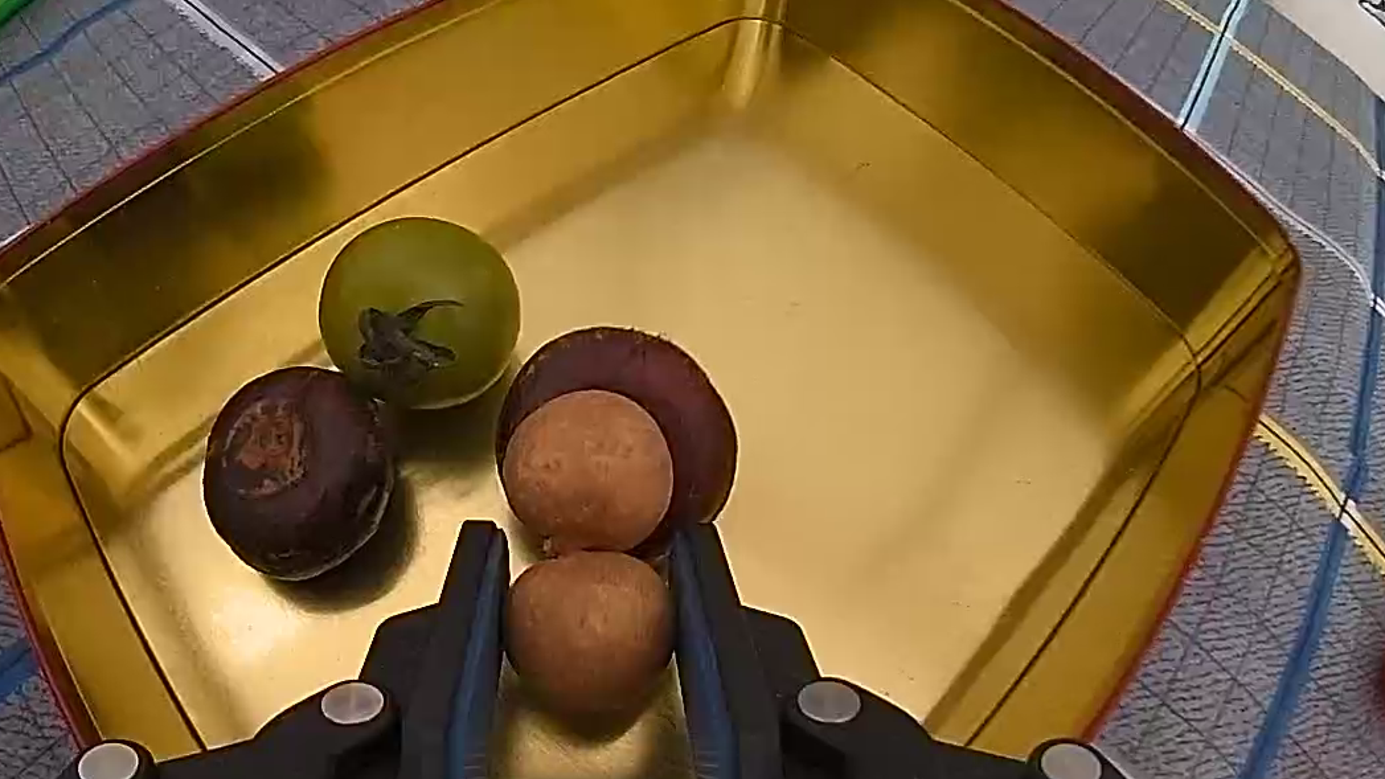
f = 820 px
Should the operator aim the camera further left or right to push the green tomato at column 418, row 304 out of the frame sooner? right
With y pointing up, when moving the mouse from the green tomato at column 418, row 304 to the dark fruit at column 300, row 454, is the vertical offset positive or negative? negative
